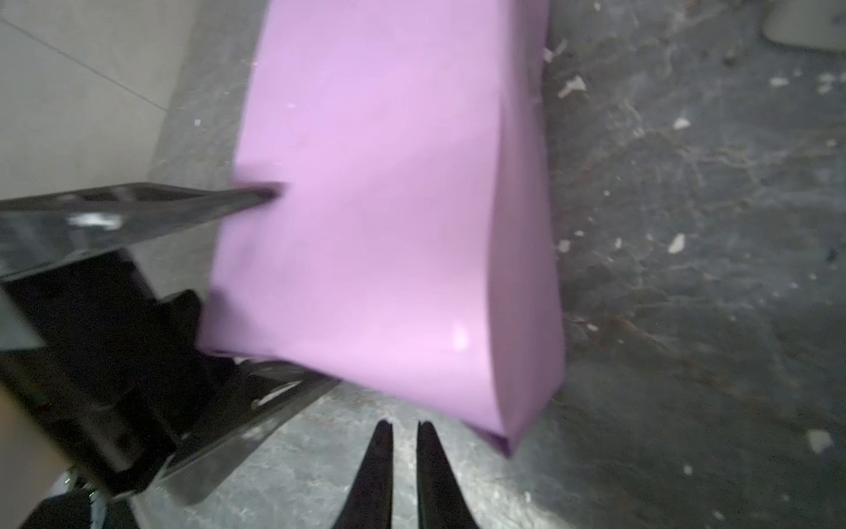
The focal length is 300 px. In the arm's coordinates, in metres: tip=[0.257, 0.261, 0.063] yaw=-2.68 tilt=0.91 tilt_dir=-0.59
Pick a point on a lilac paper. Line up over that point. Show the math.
Lilac paper: at (386, 280)
Spot straight below the gripper: (464, 408)
Error right in the image ≈ 0.016 m, ignoring height (the point only appears left of the landing spot because of the viewpoint)
Error up in the image ≈ 0.039 m
Image right, in the arm's axes = (cos(yaw), sin(yaw)) = (cos(-2.68), sin(-2.68)) = (-0.895, -0.445)
Image up, in the arm's axes = (-sin(yaw), cos(yaw)) = (0.445, -0.895)
Move = error right × image right + error up × image up = 0.016 × (-0.895, -0.445) + 0.039 × (0.445, -0.895) = (0.003, -0.042) m
New position = tip + move = (0.257, 0.261) + (0.003, -0.042) = (0.260, 0.219) m
Distance to move = √(0.003² + (-0.042)²) = 0.042 m
Lined up to begin with (within 0.02 m)? 0.042 ≥ 0.02, so no
